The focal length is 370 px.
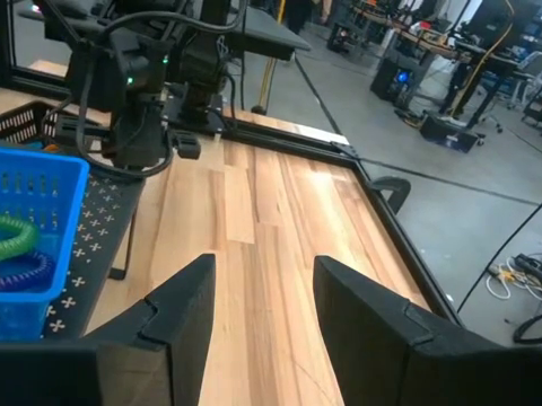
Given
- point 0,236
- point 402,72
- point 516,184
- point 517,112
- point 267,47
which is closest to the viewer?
point 0,236

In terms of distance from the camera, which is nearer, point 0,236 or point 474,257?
point 0,236

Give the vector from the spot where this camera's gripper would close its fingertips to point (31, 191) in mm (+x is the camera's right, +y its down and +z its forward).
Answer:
(-153, -27, 110)

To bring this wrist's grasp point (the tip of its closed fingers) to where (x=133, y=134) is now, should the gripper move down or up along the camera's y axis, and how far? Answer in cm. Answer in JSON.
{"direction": "up", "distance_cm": 9.6}

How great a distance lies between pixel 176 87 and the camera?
2.587 ft

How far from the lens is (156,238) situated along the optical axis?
46.2cm

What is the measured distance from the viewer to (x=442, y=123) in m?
4.218

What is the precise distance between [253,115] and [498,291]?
81.63 inches

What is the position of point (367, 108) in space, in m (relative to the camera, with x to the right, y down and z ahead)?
(1.169, -1.157, 4.624)

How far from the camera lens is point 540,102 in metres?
5.916

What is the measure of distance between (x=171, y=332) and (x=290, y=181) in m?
0.650

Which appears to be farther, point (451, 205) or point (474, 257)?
point (451, 205)

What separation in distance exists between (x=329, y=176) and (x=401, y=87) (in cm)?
472.9

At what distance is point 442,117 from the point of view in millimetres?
4279

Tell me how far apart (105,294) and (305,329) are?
0.226 meters

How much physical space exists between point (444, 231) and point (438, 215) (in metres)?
0.201

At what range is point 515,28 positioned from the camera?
3757 millimetres

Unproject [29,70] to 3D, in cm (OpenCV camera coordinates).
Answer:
(-47.6, -26.3, 68.0)

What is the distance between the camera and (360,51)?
5916 mm

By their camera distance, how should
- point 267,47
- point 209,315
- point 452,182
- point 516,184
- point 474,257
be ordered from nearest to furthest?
point 209,315, point 267,47, point 474,257, point 452,182, point 516,184

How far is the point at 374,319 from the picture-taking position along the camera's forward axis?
0.234 ft

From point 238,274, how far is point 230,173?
243mm

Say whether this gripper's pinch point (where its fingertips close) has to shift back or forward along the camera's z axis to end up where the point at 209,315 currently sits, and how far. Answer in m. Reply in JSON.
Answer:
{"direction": "back", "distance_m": 0.021}

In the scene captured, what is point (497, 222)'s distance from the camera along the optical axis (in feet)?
10.061

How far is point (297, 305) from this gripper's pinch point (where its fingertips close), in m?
0.362

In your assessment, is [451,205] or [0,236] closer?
[0,236]

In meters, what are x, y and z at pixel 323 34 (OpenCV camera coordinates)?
(0.838, -2.746, 6.058)
